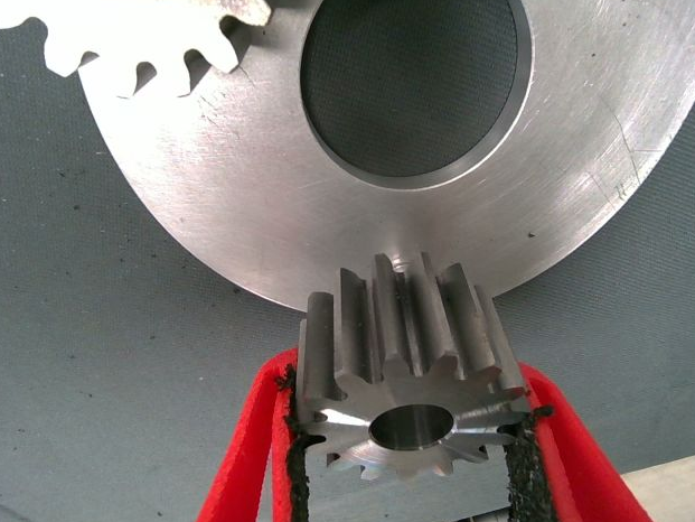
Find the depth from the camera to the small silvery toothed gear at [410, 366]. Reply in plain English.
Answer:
Looks like 6.8 centimetres.
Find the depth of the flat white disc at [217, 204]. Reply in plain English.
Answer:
It's about 10.3 centimetres away.
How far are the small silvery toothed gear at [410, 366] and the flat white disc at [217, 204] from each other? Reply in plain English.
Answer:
Approximately 6.1 centimetres.
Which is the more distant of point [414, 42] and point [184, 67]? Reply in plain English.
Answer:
Point [414, 42], by depth.
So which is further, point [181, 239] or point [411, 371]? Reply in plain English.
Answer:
Point [181, 239] is deeper.
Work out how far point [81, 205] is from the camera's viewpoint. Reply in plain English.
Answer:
It's about 10.7 centimetres away.
